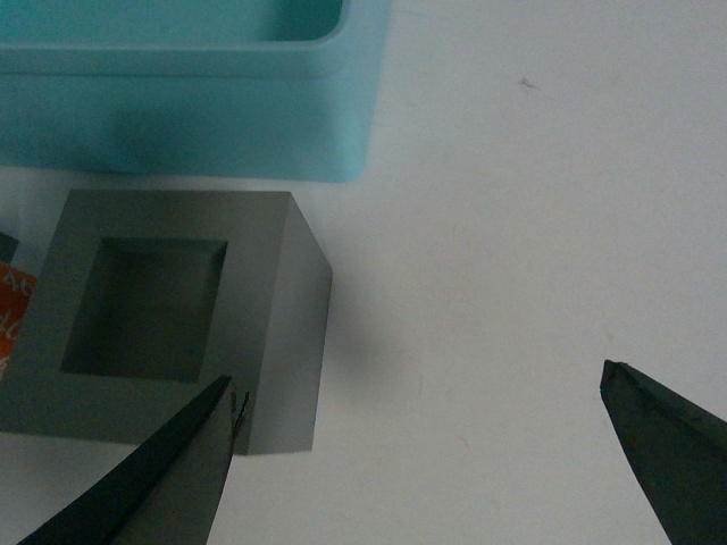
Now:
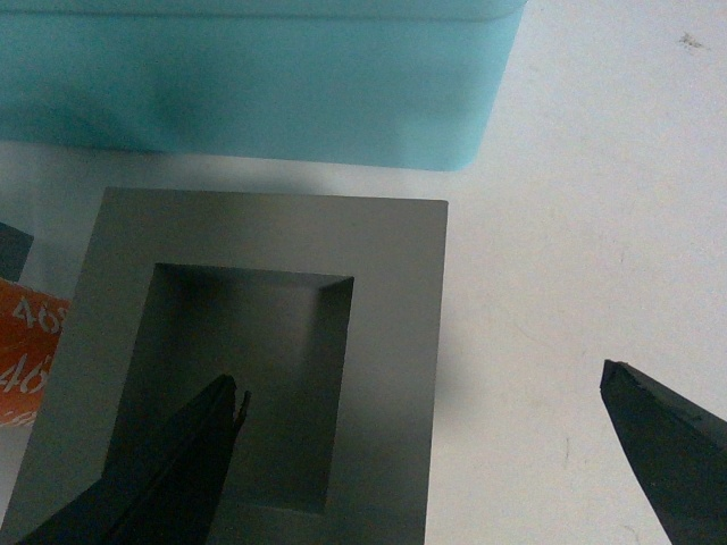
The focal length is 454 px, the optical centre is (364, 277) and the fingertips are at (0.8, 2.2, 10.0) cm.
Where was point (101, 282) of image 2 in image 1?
[63, 251]
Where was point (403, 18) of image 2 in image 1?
[262, 77]
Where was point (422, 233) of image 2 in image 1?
[271, 213]
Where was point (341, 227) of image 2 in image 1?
[222, 210]
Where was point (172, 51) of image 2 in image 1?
[122, 100]
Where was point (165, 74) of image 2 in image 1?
[119, 116]
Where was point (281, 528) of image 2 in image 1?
[165, 397]
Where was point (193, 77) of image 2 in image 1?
[139, 118]
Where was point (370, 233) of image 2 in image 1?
[241, 213]
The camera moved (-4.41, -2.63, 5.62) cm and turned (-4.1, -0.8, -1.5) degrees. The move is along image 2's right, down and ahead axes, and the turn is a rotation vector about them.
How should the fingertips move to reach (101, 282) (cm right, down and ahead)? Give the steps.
In image 1: (63, 251)
Lens distortion: small
Without the rotation = (63, 251) rotated by (4.1, 0.8, 1.5) degrees = (71, 211)
Parallax in y = 211 - 282 = -71 px
Pixels from centre = 211 - 277 = -66 px
Depth = (focal length * move down - pixels from centre * move ahead) / parallax = (454 * (-2.63) - (-66) * 5.62) / (-71) = (-1194.02 - (-370.92)) / (-71) = -823.1 / (-71) = 11.6 cm
Right of the camera = (x - centre x) * depth / focal length = (101 - 364) * 11.6 / 454 = -6.7 cm
Down from the camera = (y - centre y) * depth / focal length = (282 - 277) * 11.6 / 454 = 0.1 cm
From the fingertips = (right, down, depth) - fingertips = (-6.7, 0.1, 11.6) - (0.8, 2.2, 10.0) = (-7.5, -2.1, 1.6) cm
Would the fingertips close on that exact spot? no
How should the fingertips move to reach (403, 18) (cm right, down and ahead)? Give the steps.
In image 1: (262, 77)
Lens distortion: small
Without the rotation = (262, 77) rotated by (4.1, 0.8, 1.5) degrees = (271, 35)
Parallax in x = 271 - 403 = -132 px
Pixels from centre = 271 - 364 = -93 px
Depth = (focal length * move right - pixels from centre * move ahead) / parallax = (454 * (-4.41) - (-93) * 5.62) / (-132) = (-2002.14 - (-522.66)) / (-132) = -1479.48 / (-132) = 11.2 cm
Right of the camera = (x - centre x) * depth / focal length = (403 - 364) * 11.2 / 454 = 1.0 cm
Down from the camera = (y - centre y) * depth / focal length = (18 - 277) * 11.2 / 454 = -6.4 cm
From the fingertips = (right, down, depth) - fingertips = (1.0, -6.4, 11.2) - (0.8, 2.2, 10.0) = (0.2, -8.6, 1.2) cm
Would the fingertips close on that exact spot? no
